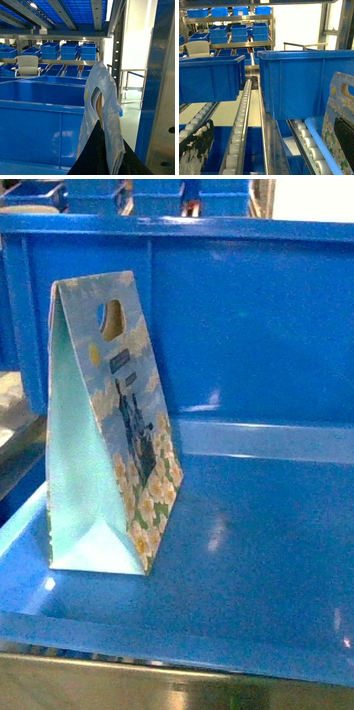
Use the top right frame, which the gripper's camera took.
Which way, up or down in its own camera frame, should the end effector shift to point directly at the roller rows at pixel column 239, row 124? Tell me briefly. Down in the wrist-cam view.
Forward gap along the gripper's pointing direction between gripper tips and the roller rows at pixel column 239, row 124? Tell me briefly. Looks like 25.1 cm.
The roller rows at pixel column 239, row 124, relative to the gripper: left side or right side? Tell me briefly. Left, no doubt.
